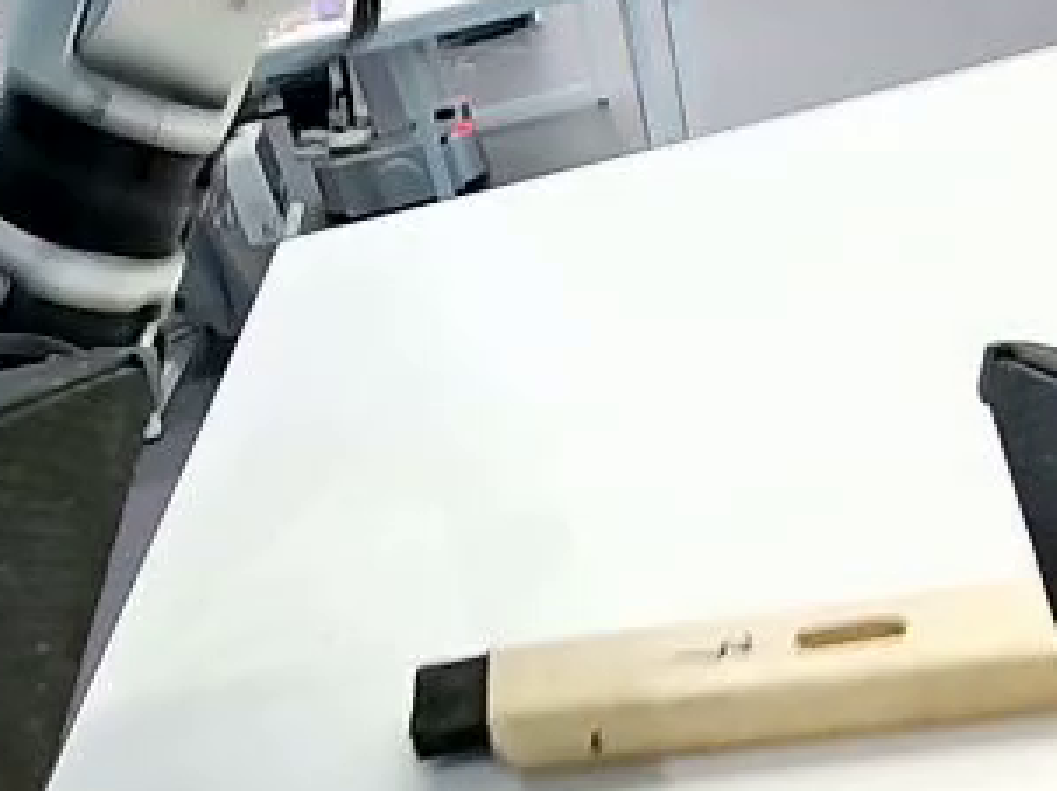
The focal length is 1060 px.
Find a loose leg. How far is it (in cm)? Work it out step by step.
Location: (757, 673)
Edge pixels: (728, 621), (744, 745)
Size in the image = √((744 − 728)² + (745 − 621)²) = 125 px
Real size ≈ 3.4 cm
Depth = focal length × real size ÷ size in the image = 1060 × 3.4 ÷ 125 = 28.8 cm
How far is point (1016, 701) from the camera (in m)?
0.285
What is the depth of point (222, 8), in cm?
28.6
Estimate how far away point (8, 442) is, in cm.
7.5
